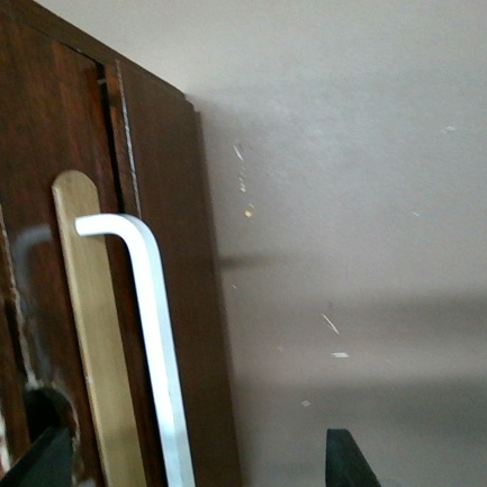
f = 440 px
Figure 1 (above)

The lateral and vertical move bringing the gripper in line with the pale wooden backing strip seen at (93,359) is 4.6 centimetres left and 2.5 centimetres up.
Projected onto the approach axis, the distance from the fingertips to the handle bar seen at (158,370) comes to 2.0 centimetres.
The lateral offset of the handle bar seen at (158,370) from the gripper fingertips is 1.8 centimetres left.
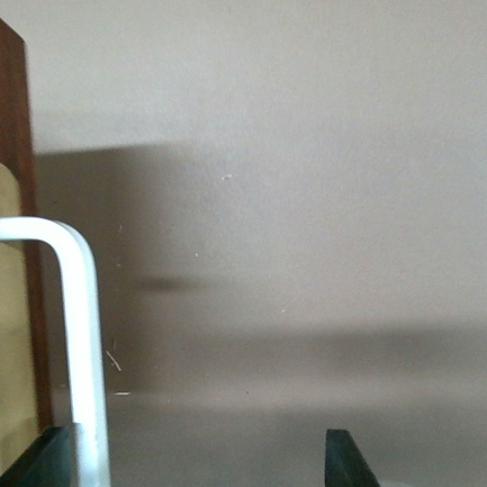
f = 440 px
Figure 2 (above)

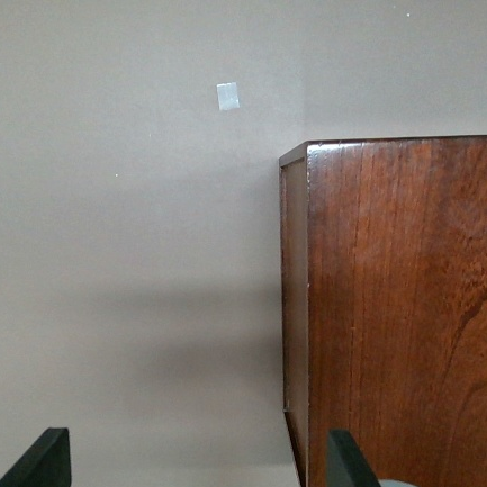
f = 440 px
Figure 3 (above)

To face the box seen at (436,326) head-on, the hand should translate 18.4 centimetres right and 0.2 centimetres up.
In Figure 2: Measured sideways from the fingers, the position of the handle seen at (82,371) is 3.8 centimetres left.
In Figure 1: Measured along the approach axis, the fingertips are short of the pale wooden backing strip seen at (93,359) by 2.2 centimetres.
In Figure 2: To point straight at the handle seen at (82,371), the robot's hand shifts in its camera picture up.
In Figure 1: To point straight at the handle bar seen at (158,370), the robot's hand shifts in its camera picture up.
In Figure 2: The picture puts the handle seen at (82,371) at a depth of 14.8 centimetres.
